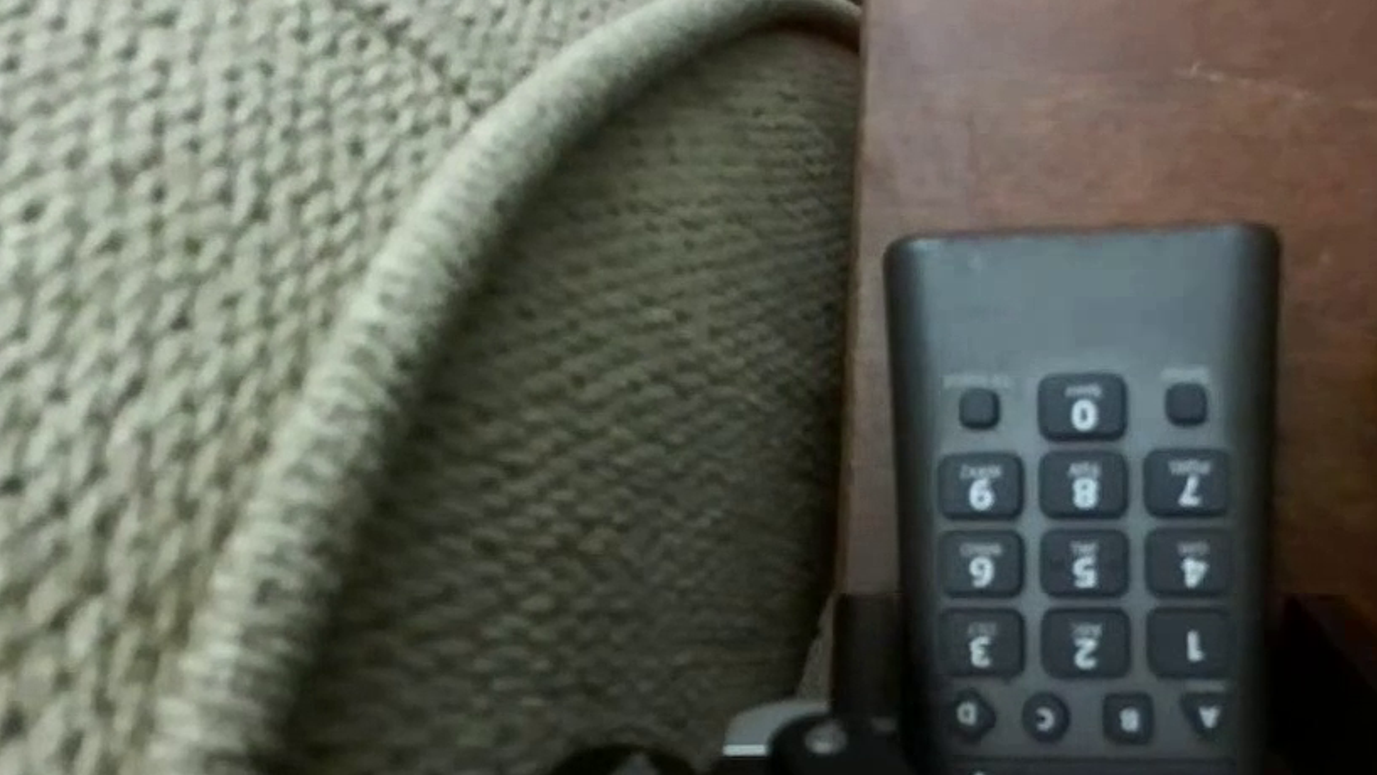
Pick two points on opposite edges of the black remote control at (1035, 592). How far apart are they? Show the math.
True size ≈ 4.4 cm
Edge pixels: (904, 597), (1266, 584)
Size in pixels = √((1266 - 904)² + (597 - 584)²) = 362 px
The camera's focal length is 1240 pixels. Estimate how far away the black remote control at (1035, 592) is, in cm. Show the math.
Distance = focal length · true size / size in pixels = 1240 · 4.4 / 362 = 15.1 cm
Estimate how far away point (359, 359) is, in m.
0.103
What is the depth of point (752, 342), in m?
0.168
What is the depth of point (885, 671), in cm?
15.3
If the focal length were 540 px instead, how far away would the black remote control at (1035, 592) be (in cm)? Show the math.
Distance = focal length · true size / size in pixels = 540 · 4.4 / 362 = 6.6 cm
